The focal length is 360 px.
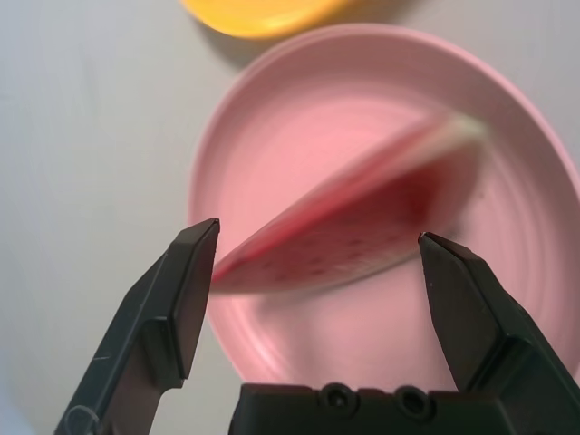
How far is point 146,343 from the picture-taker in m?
0.078

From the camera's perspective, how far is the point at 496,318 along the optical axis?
0.257ft

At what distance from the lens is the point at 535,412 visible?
0.070 m

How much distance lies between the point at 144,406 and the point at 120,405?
1.3cm

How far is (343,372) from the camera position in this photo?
0.636ft

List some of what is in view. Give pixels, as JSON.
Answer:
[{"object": "red watermelon wedge", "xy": [362, 227]}]

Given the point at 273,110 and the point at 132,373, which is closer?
the point at 132,373

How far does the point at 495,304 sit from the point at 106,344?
0.085 m

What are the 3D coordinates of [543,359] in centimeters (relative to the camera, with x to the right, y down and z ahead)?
(5.0, 2.8, 7.0)

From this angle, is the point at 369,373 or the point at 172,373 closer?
the point at 172,373

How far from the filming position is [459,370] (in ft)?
0.302

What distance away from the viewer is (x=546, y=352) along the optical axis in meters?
0.070

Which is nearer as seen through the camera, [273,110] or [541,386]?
[541,386]

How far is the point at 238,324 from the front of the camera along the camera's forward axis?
21.6cm

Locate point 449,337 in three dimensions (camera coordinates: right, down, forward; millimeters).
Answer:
(44, 32, 98)

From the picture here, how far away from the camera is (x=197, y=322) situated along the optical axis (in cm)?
9.8

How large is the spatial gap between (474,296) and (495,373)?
0.057ft

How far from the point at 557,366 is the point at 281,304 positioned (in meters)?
0.151
